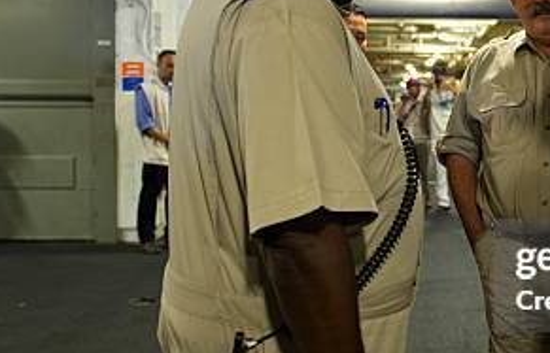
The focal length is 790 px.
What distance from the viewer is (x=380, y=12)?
1018 centimetres

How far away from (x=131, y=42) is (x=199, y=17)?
6.22 meters

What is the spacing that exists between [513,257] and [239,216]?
4.03ft

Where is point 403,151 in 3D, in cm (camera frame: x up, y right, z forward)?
(4, 20, 122)

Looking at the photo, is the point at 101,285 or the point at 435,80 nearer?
the point at 101,285

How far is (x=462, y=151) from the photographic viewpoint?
226 centimetres

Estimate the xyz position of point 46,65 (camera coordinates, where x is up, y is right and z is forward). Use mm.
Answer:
(1021, -2053, 7526)

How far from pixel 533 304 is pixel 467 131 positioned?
0.54 m

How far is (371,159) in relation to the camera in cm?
113

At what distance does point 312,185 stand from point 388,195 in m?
0.22

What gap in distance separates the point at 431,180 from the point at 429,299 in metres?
6.16

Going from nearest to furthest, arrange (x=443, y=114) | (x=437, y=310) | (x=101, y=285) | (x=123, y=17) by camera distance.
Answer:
1. (x=437, y=310)
2. (x=101, y=285)
3. (x=123, y=17)
4. (x=443, y=114)

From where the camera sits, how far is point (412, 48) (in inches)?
593

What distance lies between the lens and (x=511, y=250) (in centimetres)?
213

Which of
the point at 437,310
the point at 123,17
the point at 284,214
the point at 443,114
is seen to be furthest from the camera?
the point at 443,114

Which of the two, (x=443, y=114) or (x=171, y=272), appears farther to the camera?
(x=443, y=114)

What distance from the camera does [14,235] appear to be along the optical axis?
7.58 meters

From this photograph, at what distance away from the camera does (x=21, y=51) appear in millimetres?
7550

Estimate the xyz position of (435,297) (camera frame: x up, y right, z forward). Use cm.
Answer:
(-78, 103, 497)

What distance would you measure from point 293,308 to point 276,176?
18 centimetres

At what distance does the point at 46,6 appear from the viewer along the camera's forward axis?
24.5ft

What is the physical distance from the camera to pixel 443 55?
54.8 ft

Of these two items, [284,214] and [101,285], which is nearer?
[284,214]
